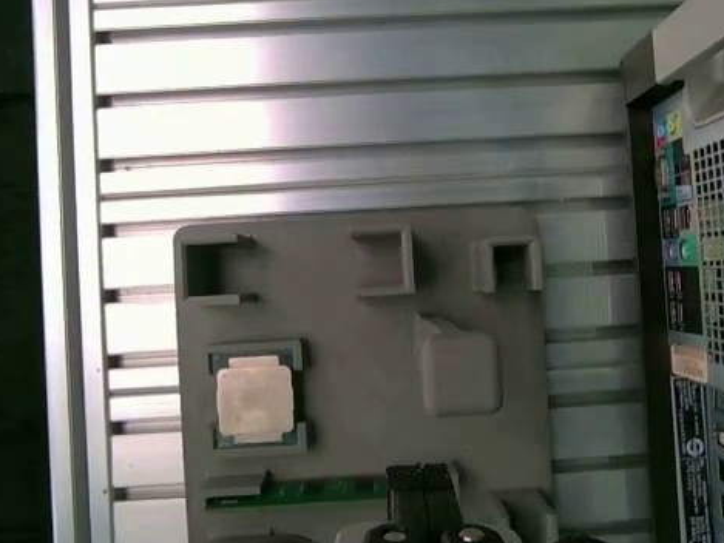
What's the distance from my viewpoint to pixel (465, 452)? 367 mm
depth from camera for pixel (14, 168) 1228 mm
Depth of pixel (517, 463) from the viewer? 367 mm
